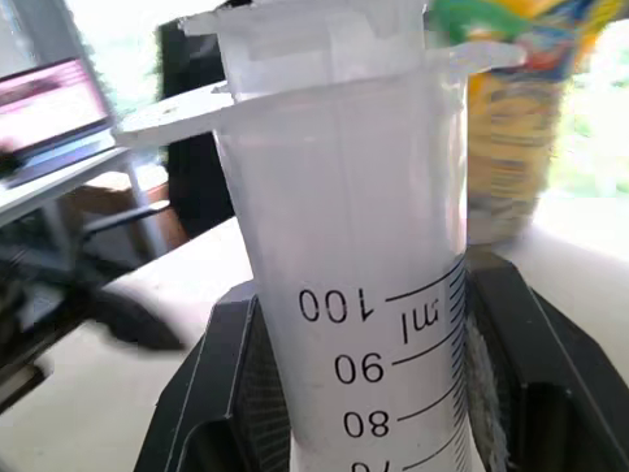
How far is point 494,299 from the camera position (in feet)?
0.245

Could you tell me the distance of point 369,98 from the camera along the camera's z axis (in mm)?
64

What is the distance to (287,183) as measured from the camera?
0.224 feet

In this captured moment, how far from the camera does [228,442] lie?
2.42 inches

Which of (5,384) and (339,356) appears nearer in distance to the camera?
(339,356)

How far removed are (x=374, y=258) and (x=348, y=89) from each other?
0.022 meters

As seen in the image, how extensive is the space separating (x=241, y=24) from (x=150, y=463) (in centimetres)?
5.4

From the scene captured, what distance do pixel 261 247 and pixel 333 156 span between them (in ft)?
0.058

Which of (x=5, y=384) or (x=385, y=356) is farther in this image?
(x=5, y=384)

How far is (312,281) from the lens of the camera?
2.83 inches

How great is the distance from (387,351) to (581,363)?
0.082 ft

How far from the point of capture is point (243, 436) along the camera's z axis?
0.204 ft

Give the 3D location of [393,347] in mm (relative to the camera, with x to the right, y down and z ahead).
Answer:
(11, 16, 73)

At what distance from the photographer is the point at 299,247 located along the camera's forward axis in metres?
0.071

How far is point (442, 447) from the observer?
86mm

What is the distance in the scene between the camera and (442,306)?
7.5cm

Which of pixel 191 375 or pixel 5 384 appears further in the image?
pixel 5 384

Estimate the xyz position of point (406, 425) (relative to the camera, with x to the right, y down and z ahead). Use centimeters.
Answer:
(1.5, 3.0, 8.1)

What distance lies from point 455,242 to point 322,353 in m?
0.025

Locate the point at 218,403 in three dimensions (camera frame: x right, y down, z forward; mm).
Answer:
(-12, 21, 62)
